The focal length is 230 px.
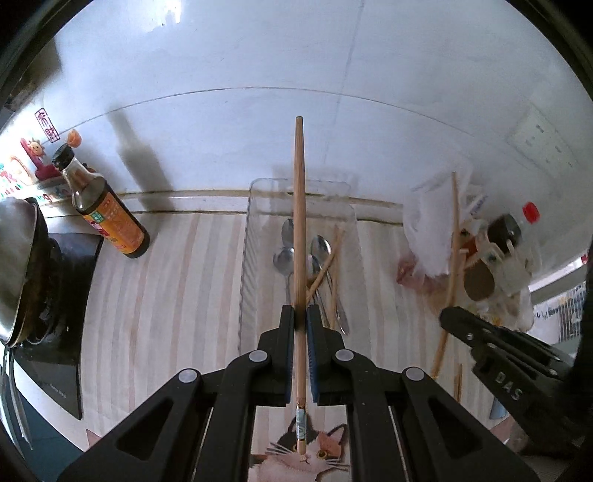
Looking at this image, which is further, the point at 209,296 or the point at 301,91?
the point at 209,296

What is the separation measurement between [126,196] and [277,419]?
46.2 cm

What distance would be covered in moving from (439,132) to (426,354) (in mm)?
338

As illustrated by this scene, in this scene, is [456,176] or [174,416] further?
[456,176]

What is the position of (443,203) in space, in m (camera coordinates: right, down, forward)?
(0.197, -0.062, 0.259)

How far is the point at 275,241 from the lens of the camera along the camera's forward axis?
365 millimetres

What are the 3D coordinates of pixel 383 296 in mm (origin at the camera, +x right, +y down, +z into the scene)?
(136, 76, 344)

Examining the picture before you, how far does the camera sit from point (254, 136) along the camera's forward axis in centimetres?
25.5

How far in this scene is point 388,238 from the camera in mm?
389

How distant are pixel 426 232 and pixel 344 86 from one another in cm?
21.6

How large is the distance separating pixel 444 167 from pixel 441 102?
11.6cm

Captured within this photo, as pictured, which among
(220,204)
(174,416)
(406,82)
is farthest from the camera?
(220,204)

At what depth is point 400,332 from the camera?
320mm

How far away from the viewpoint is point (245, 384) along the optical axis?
6.0 cm

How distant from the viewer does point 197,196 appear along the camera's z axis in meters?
0.348

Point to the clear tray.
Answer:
[249,237]

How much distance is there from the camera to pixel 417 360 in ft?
0.987

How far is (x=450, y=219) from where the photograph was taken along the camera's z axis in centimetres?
25.8

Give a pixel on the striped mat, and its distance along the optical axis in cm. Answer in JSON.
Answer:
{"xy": [166, 296], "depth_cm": 31.0}
